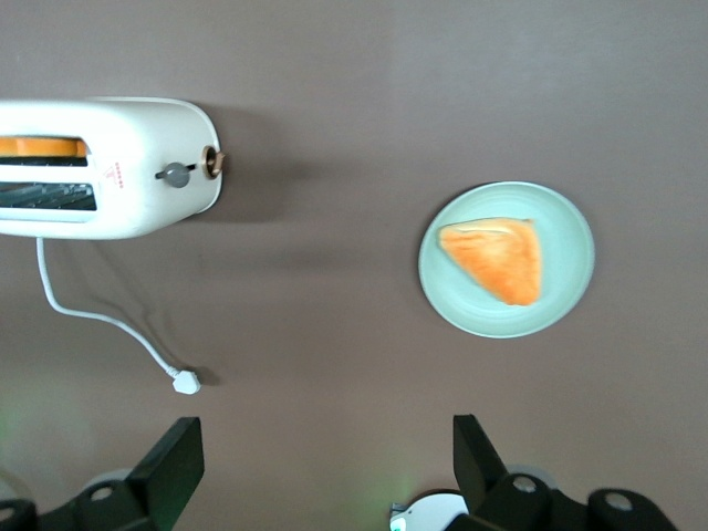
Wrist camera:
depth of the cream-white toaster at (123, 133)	372 mm
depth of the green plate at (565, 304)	525 mm
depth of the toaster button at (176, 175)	396 mm
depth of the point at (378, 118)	493 mm
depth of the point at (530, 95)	464 mm
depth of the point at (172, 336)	636 mm
